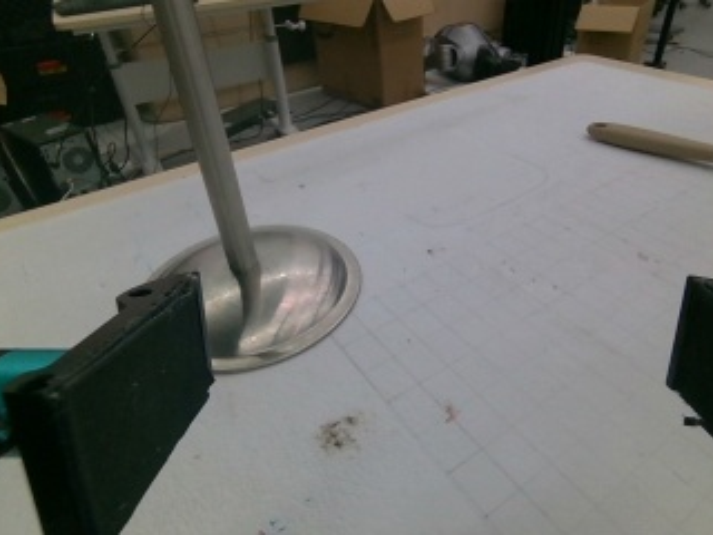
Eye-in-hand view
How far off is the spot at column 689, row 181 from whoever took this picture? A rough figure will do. 0.39 meters.
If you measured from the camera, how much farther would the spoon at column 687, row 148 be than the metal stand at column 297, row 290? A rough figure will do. 0.10 meters.
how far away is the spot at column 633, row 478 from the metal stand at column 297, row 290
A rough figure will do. 0.21 meters.
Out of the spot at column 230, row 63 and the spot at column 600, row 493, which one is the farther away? The spot at column 230, row 63.
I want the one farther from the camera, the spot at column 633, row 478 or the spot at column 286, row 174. The spot at column 286, row 174.
